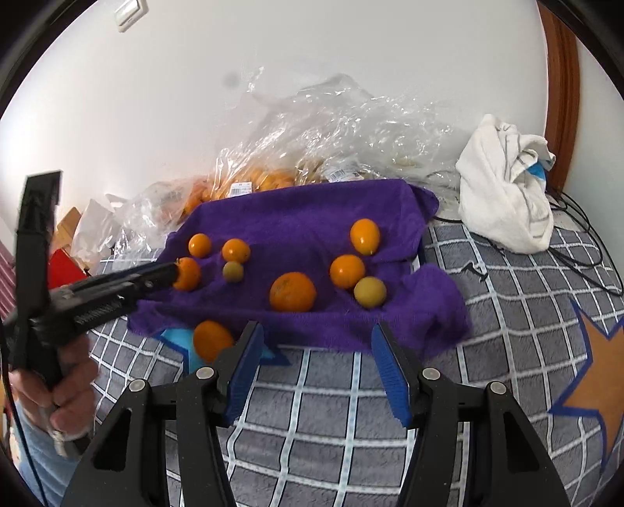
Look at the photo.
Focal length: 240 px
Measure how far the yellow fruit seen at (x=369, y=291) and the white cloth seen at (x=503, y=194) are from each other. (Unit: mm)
About 179 mm, straight-line.

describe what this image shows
A wrist-camera view of black gripper jaws with blue pads facing small orange and greenish fruits on a purple towel, with clear plastic bags behind and a hand holding another black device at left.

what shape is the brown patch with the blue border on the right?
a star

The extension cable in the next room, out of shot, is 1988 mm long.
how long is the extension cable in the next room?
1988 mm

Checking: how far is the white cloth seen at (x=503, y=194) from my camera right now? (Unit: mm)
Depth: 187 mm.

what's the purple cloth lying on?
grey checked fabric

